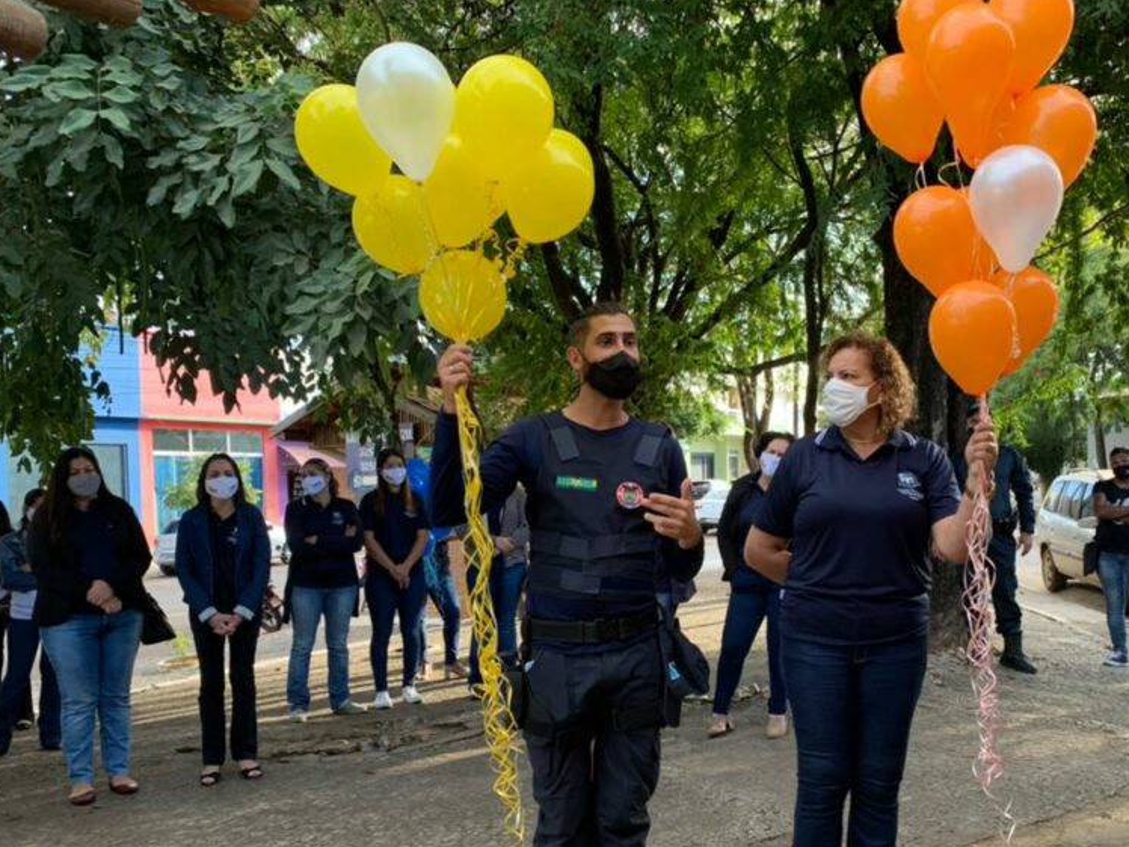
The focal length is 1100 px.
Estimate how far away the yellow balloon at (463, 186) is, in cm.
356.2
